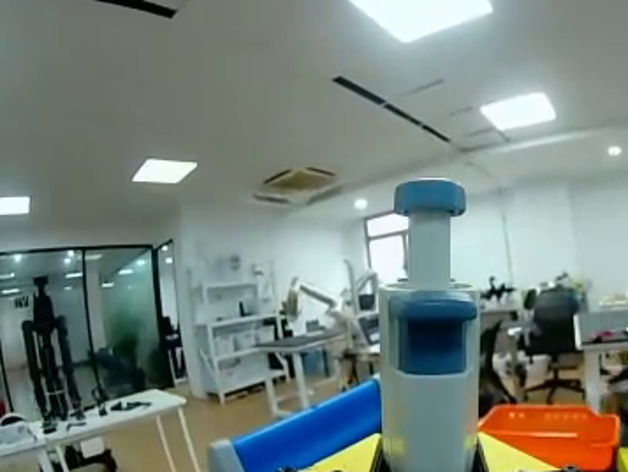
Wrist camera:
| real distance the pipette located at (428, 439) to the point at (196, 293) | 5.04 metres |
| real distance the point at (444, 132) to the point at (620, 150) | 2.33 metres |
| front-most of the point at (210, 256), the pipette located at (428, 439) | the pipette located at (428, 439) |
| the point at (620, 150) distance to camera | 3.36 metres |
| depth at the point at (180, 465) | 2.45 metres |
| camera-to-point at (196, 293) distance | 4.80 metres |
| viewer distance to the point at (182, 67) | 2.18 metres |
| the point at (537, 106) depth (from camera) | 2.73 metres |
